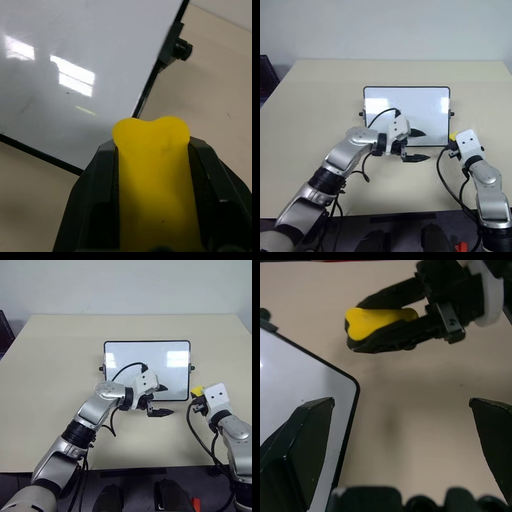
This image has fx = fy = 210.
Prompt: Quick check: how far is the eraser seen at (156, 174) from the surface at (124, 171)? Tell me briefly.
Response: 0.012 m or so.

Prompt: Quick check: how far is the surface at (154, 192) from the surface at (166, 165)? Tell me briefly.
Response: 0.012 m or so.

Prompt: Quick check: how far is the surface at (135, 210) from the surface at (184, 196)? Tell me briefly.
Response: 0.019 m or so.

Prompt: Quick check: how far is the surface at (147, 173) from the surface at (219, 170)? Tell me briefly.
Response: 0.026 m or so.

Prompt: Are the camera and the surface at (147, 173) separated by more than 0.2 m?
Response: No.

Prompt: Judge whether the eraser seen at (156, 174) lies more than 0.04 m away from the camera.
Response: Yes.

